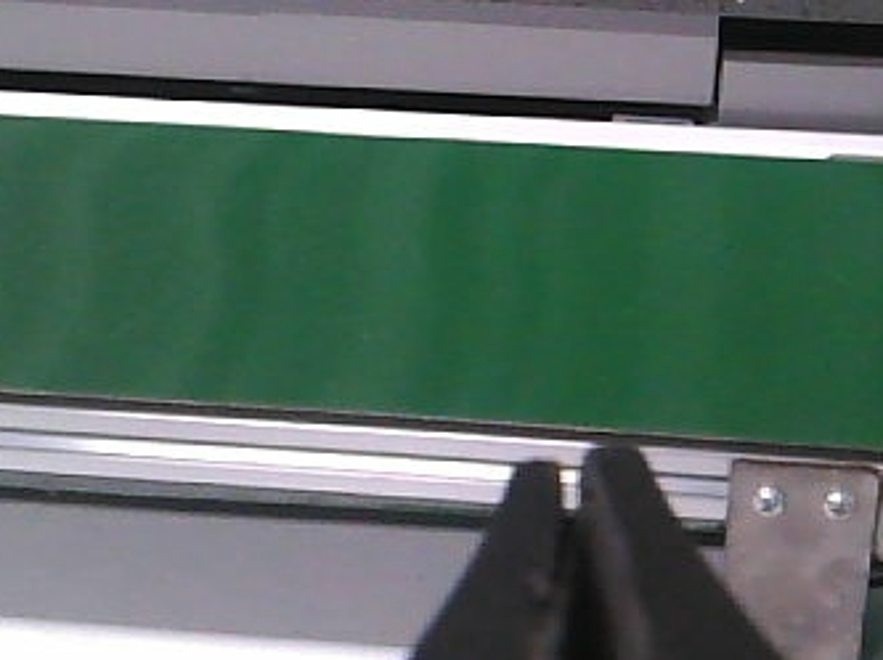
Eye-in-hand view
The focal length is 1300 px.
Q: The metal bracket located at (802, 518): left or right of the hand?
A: Right
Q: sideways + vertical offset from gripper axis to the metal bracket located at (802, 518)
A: 0.050 meters to the right and 0.103 meters down
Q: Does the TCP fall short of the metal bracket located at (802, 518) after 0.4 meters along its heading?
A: No
